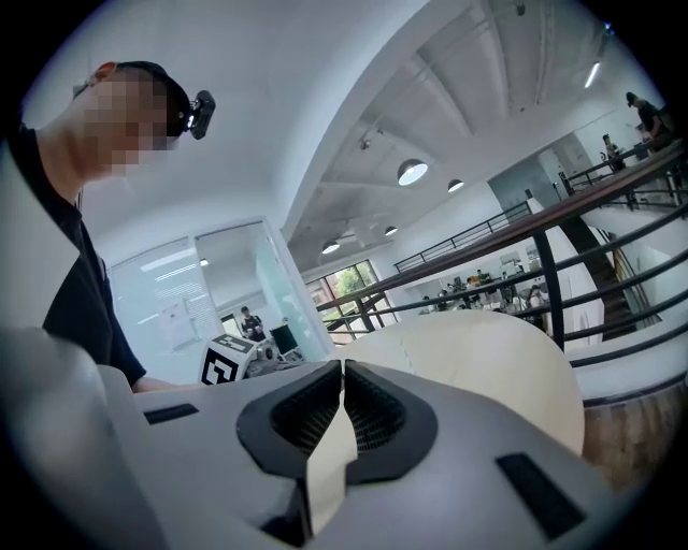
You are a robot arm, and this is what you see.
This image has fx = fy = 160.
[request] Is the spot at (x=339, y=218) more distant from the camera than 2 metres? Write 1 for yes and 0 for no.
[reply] 1
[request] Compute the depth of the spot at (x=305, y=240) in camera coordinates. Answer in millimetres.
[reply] ~5104 millimetres
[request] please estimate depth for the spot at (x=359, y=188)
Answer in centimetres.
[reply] ~428.0 centimetres
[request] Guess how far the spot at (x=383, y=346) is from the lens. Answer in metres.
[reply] ~0.702 metres
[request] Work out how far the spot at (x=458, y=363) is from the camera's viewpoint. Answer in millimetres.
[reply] ~361 millimetres
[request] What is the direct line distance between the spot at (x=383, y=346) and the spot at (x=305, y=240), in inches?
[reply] ~192.3 inches
